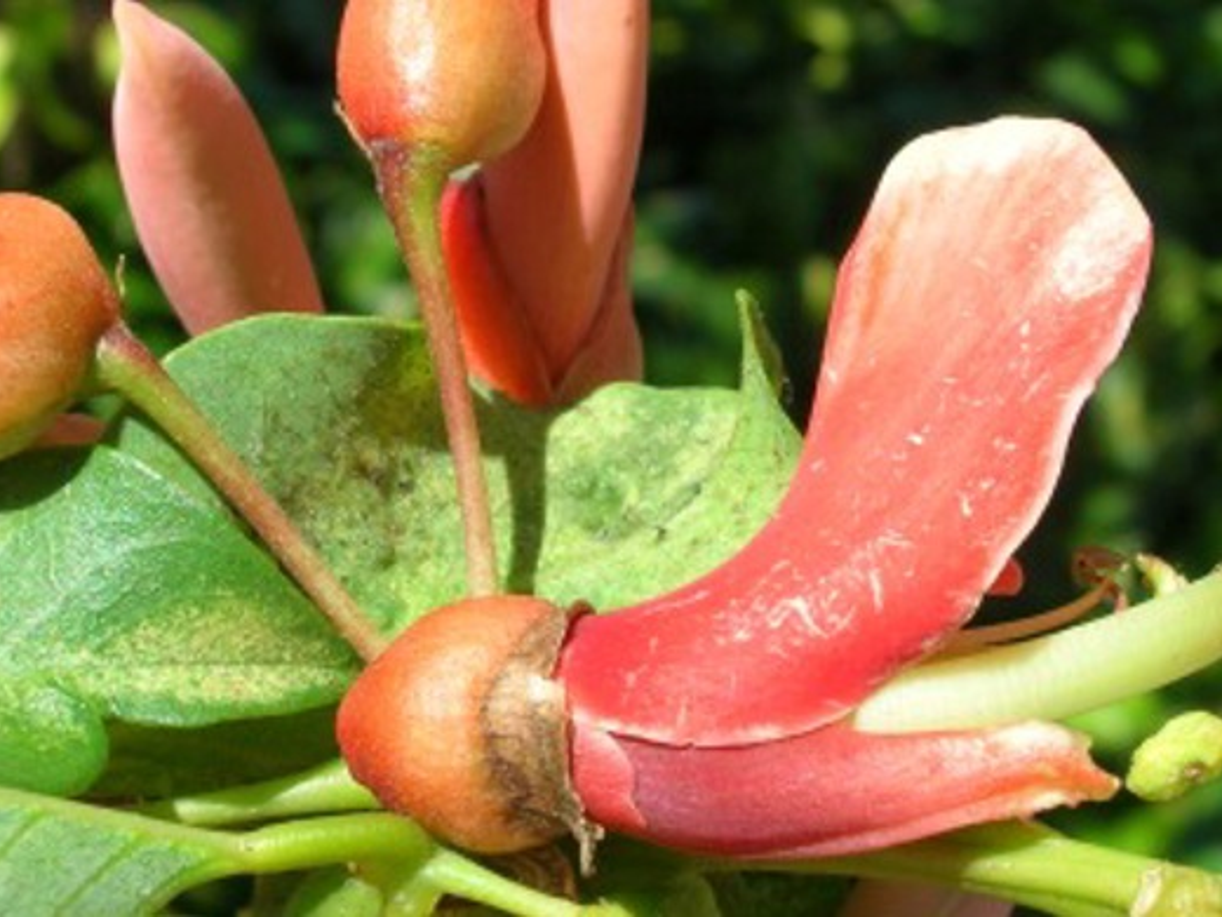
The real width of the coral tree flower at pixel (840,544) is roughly 2.0 cm.
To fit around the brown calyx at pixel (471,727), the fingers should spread 1.2 cm.
